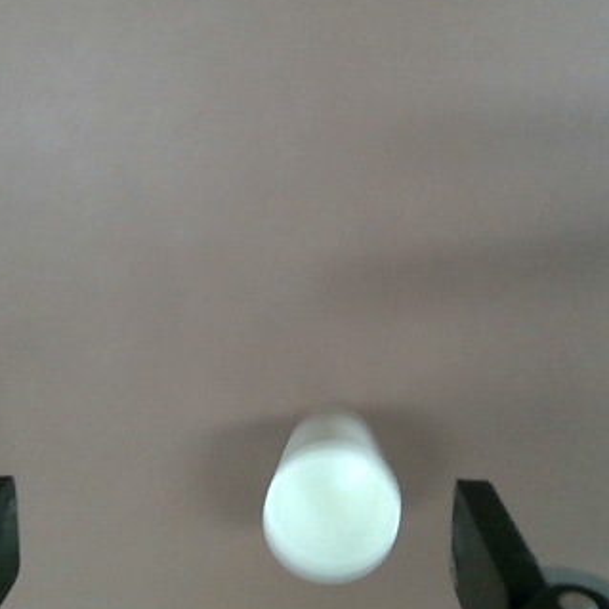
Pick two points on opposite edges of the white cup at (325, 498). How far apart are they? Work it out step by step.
Actual size: about 7.6 cm
Opposite edges: (266, 498), (399, 498)
Size in the image = 399 - 266 = 133 px
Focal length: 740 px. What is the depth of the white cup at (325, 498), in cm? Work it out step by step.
Distance from the camera = focal length * actual size / size in the image = 740 * 7.6 / 133 = 42.3 cm
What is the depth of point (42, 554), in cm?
51.3
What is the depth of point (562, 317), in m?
0.484
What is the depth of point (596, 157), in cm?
46.8
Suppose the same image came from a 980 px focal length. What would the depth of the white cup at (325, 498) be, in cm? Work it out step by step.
Distance from the camera = focal length * actual size / size in the image = 980 * 7.6 / 133 = 56.0 cm
